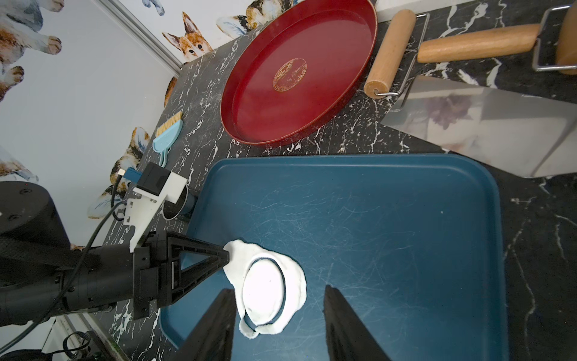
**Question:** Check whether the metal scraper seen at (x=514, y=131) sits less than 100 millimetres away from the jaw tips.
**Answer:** nope

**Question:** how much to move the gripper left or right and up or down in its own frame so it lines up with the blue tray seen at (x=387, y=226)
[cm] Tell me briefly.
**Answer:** Shift 10.6 centimetres to the right and 3.7 centimetres down.

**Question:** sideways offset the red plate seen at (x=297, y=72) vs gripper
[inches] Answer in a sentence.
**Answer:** Relative to the jaws, the side-to-side position of the red plate seen at (x=297, y=72) is 1.2 inches to the right.

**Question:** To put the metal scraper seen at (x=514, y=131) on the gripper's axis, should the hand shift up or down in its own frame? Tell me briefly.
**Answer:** It's up in the gripper's frame.

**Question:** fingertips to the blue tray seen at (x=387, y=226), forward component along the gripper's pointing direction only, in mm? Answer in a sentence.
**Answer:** In the pointing direction, the distance still to close between the jaws and the blue tray seen at (x=387, y=226) is 99 millimetres.

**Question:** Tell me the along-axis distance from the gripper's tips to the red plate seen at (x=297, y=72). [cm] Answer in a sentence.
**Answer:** The forward offset of the red plate seen at (x=297, y=72) from the gripper's fingertips along the gripper's pointing direction is 35.3 centimetres.

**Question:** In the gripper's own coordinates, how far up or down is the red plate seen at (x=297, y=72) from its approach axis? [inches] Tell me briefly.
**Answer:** It's 3.6 inches up in the gripper's frame.

